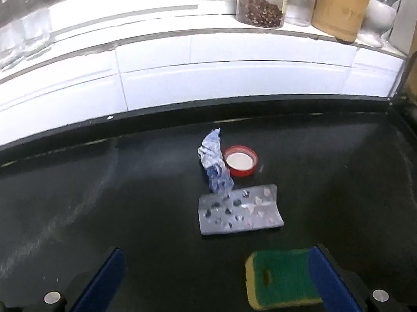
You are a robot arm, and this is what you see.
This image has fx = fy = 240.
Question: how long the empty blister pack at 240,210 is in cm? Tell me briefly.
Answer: It comes to about 11 centimetres.

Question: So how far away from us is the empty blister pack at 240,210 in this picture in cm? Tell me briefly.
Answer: 31 centimetres.

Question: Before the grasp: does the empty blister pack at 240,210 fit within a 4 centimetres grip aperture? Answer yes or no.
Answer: No.

